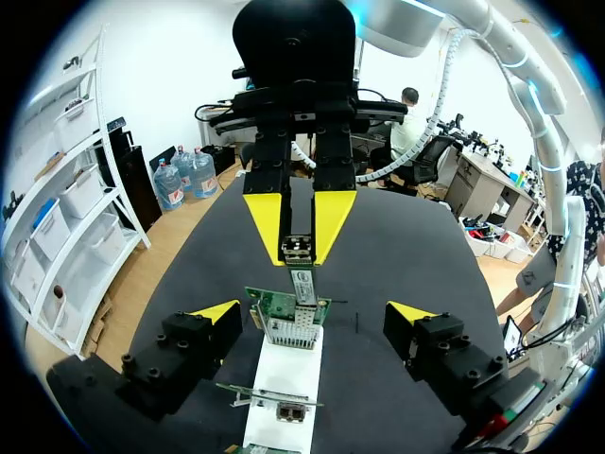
Tell me the distance from the viewpoint to the network port near column 305, row 307. Use cm. Answer in JSON. Answer: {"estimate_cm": 14}
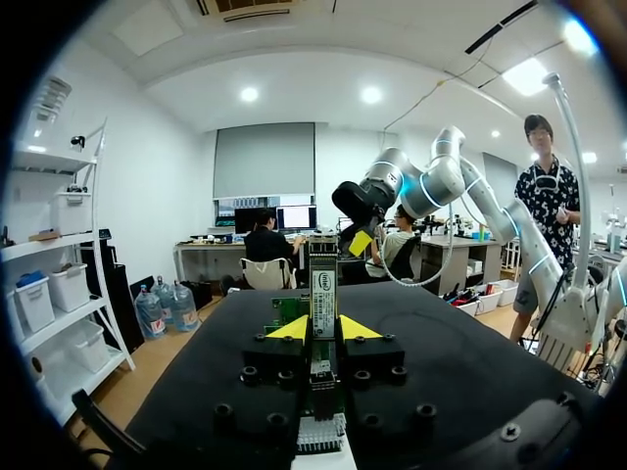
Tell me the distance from the viewpoint to the green board near column 286, row 309. Use cm. Answer in JSON. Answer: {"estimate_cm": 26}
